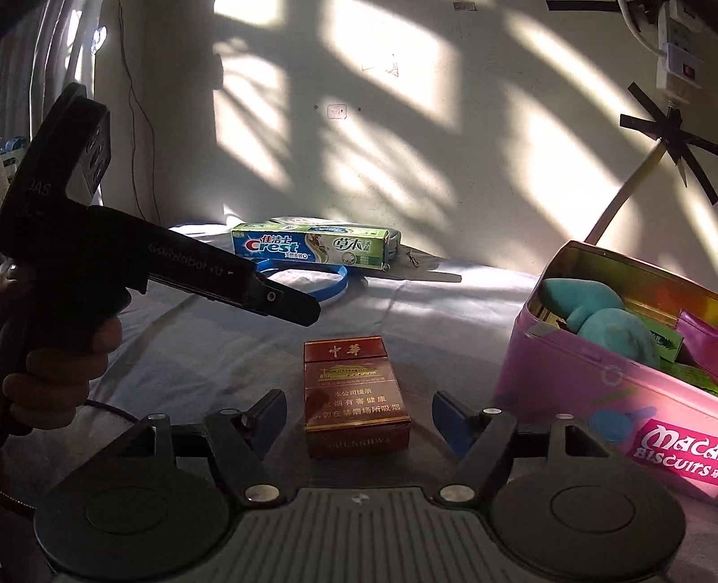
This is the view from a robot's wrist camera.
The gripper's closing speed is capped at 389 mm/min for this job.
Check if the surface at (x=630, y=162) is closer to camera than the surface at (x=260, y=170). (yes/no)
Yes.
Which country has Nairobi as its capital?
Nairobi is the capital of Kenya.
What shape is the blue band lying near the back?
A rounded loop
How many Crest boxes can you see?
I can see one Crest box.
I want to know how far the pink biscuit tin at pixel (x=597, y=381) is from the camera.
5.6 inches.
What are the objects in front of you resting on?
They are resting on a pale cloth or sheet.
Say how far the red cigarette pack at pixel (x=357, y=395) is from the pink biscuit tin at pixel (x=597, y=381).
5.0 inches.
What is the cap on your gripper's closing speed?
389 mm/min
